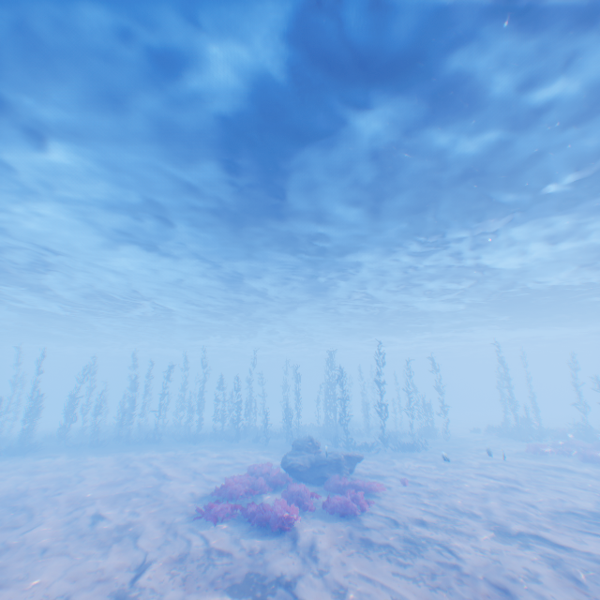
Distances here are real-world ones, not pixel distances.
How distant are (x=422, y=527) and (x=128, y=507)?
10485 millimetres

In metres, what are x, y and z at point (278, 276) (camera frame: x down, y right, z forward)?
(-1.85, -1.64, 23.27)

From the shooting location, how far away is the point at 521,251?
19.4 meters

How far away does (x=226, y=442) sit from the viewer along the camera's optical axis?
1005 inches

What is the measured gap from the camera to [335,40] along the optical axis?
7676 mm

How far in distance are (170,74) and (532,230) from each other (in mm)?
18864

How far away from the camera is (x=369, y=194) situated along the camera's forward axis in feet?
44.9

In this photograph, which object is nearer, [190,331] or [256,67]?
[256,67]

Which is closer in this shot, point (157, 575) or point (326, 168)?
point (157, 575)

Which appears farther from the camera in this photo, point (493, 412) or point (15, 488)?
point (493, 412)

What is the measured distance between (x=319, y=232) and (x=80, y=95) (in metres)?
11.2

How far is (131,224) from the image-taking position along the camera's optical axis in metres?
16.0

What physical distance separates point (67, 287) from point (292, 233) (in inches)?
837

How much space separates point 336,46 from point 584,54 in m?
6.68

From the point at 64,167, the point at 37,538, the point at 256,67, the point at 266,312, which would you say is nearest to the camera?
the point at 256,67

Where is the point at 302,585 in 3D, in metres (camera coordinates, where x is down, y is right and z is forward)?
(6.37, 0.05, 6.69)

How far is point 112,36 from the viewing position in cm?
754

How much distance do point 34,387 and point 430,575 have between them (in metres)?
29.0

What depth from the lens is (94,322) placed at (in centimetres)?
3791

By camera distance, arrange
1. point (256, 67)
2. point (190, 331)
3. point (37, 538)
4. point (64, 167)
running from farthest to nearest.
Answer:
point (190, 331) → point (64, 167) → point (37, 538) → point (256, 67)

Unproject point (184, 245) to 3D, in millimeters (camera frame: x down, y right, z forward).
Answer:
(-3339, -7049, 18266)

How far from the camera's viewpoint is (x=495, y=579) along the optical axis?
684 centimetres

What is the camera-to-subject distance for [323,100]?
364 inches
